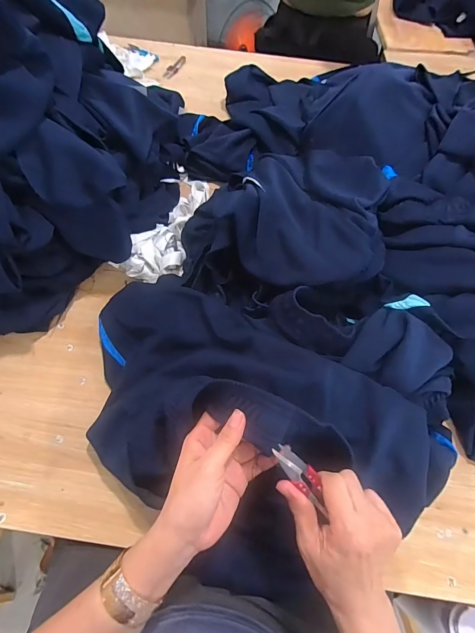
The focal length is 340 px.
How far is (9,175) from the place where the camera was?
0.409 meters

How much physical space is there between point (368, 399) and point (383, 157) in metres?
0.374

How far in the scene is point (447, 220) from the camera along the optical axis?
17.45 inches

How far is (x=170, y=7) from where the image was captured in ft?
5.243

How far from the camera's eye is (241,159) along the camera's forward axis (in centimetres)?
68.5

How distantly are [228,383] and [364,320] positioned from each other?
21.1 centimetres

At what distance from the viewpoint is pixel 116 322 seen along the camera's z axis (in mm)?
535

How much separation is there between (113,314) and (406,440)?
1.474ft

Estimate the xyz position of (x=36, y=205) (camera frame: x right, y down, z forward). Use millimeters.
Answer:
(-263, -145, 439)

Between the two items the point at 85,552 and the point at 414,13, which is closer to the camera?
the point at 85,552

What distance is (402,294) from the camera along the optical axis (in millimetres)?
462

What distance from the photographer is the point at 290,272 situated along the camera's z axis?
467 millimetres

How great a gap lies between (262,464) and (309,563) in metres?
0.085

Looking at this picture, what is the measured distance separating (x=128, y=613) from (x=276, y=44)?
1310 mm

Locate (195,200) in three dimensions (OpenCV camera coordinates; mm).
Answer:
(-82, -227, 659)

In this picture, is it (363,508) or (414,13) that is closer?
(363,508)

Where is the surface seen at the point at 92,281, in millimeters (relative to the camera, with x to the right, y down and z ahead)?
(-258, -62, 596)

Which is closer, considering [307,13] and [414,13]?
[307,13]

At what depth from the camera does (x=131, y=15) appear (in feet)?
5.248

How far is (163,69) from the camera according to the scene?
2.896ft

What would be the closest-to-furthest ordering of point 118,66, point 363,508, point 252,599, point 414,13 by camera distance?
point 363,508 < point 252,599 < point 118,66 < point 414,13

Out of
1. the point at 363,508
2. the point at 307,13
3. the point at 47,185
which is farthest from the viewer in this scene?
the point at 307,13

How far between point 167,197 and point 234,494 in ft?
1.743
